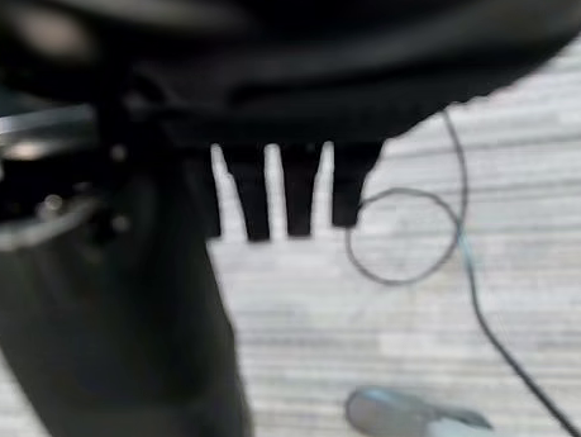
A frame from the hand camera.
Distance of pixel (396, 122) from the lens? Roughly is fine. -> The depth is 0.07 m.
Distance of pixel (310, 109) from the lens? Roughly is fine. -> The depth is 0.06 m.
Distance of pixel (509, 253) from the lens? Roughly is fine. -> The depth is 0.58 m.
Distance of pixel (63, 373) from the lens? Roughly is fine. -> The depth is 0.07 m.
Distance of pixel (338, 194) from the lens? Roughly is fine. -> The depth is 0.14 m.
Distance of pixel (52, 134) from the lens? Roughly is fine. -> The depth is 0.06 m.
Find the distance between pixel (541, 169) and the camera. Roughly is fine. -> I'd say 0.60 m.
